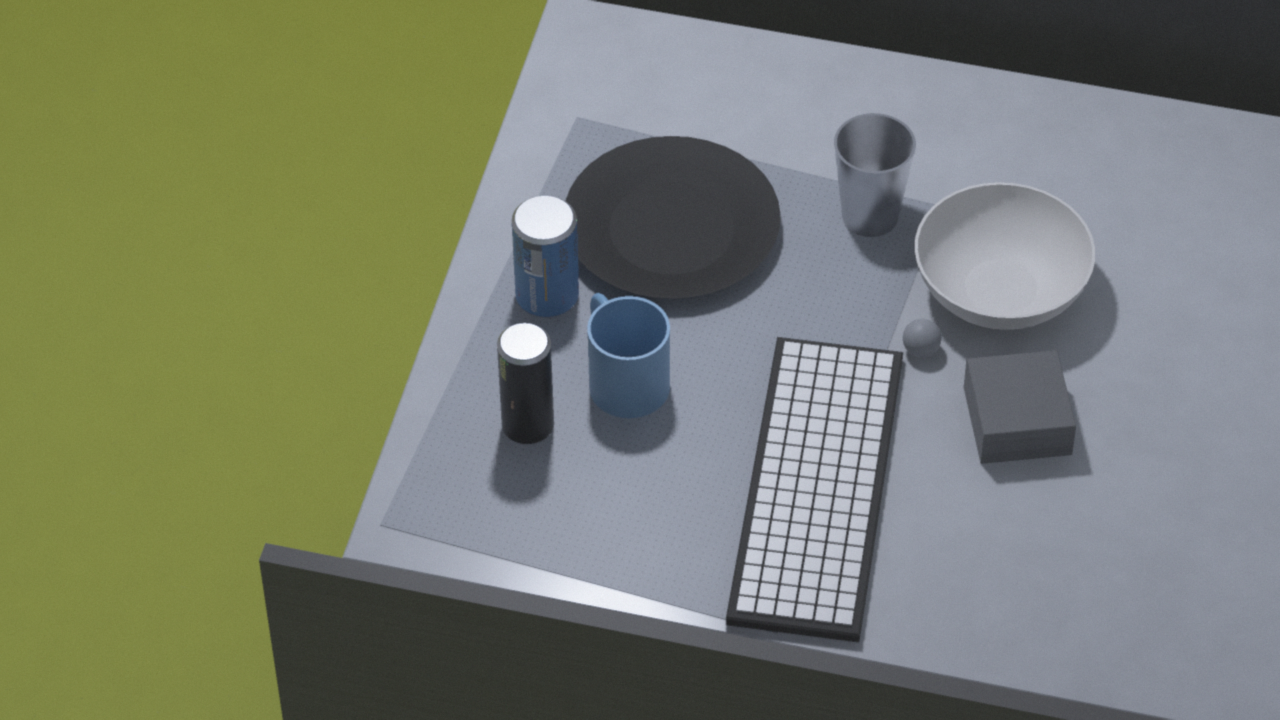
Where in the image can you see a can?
[545,256]

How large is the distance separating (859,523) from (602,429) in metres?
0.286

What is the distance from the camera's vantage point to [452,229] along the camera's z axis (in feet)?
15.909

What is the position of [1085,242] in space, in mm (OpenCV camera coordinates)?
(459, -121, 3716)

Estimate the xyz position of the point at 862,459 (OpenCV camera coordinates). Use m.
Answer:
(0.221, 0.099, 3.581)

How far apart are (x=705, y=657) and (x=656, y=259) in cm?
67.6

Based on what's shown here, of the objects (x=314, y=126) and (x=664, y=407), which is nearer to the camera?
(x=664, y=407)

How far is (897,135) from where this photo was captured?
12.313 feet

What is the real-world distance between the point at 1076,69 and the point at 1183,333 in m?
0.431

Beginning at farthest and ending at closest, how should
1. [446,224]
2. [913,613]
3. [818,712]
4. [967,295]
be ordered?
[446,224], [967,295], [913,613], [818,712]

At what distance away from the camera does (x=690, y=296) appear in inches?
146.07

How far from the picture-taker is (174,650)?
441.4cm

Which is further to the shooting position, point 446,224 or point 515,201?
point 446,224

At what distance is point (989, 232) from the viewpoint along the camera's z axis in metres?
3.773

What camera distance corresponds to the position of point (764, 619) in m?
3.462

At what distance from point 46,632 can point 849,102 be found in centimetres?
124.9

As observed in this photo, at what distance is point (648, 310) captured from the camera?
362.2cm

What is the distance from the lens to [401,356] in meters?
4.709

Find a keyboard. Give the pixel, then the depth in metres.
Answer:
(815, 490), 3.560 metres
